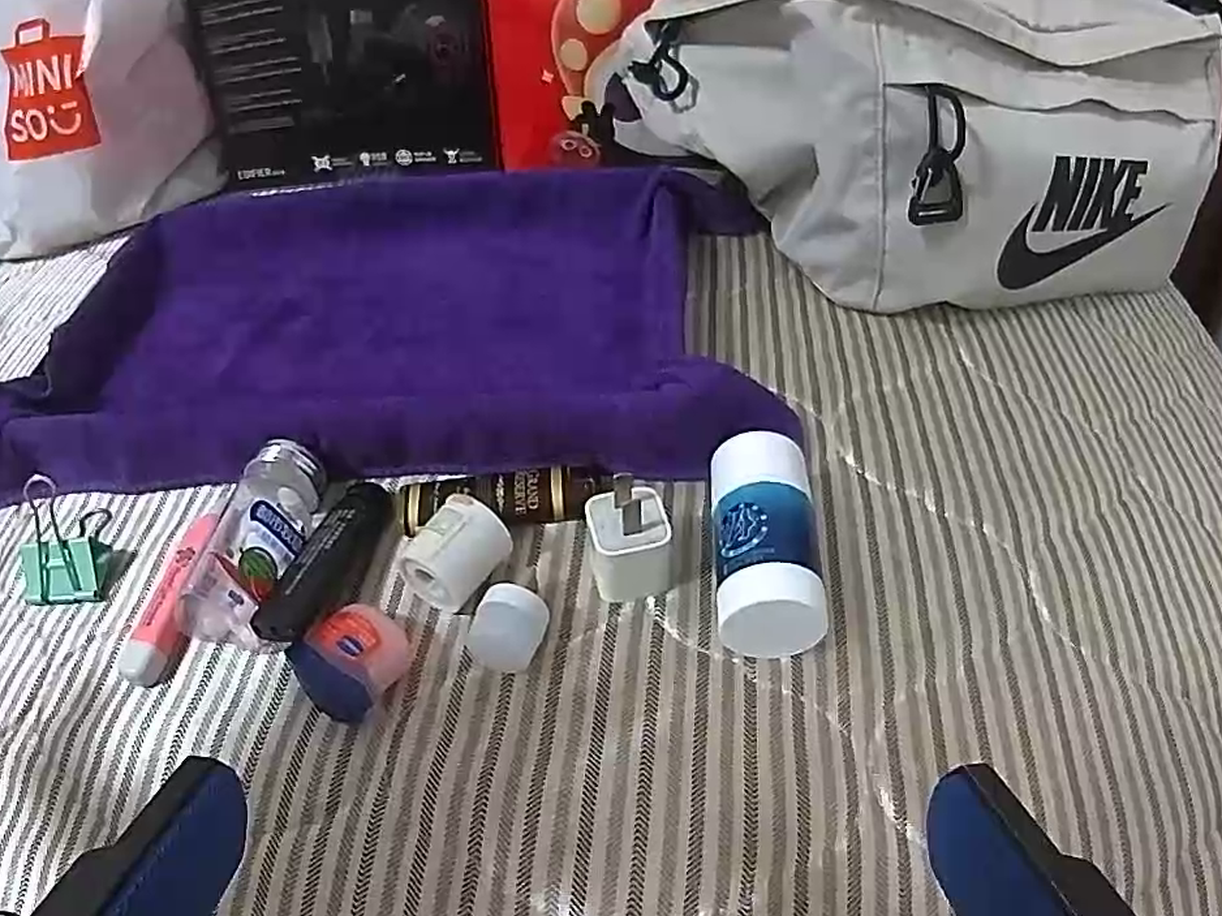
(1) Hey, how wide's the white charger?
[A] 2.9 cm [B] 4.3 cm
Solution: A
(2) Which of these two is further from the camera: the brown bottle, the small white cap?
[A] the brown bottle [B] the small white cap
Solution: A
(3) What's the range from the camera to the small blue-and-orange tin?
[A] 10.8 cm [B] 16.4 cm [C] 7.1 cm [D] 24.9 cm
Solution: D
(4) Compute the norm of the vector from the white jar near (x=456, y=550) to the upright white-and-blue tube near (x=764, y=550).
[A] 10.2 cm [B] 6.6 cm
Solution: A
